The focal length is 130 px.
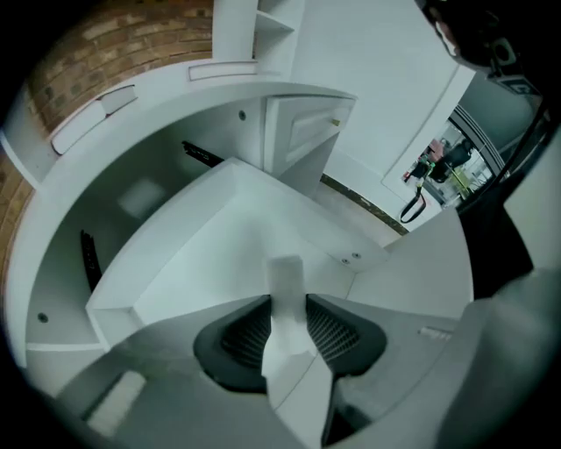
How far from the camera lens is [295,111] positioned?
0.557 ft

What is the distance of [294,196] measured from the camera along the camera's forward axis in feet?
0.605

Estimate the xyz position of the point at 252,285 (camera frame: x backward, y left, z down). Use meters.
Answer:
(-0.188, 0.047, 0.088)

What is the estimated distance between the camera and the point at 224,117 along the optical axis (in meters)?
0.169

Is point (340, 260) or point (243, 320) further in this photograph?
point (340, 260)

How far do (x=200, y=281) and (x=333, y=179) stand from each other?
125.3 centimetres

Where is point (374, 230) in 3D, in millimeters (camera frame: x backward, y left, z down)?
(-1073, -830, 25)

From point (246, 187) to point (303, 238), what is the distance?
13.7 centimetres

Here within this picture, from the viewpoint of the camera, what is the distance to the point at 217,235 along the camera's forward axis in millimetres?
218

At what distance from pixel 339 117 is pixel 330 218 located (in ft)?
1.397

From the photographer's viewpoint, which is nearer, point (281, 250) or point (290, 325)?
point (290, 325)

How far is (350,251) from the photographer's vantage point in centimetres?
18.9

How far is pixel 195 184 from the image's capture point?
0.571 feet

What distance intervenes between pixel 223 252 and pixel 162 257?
10.4cm

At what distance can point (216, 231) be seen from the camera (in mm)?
222

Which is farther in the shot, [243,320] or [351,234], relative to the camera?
[351,234]

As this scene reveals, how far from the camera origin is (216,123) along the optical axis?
18.5 centimetres

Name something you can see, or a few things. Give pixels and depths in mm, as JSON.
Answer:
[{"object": "drawer", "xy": [198, 241], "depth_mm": 208}]
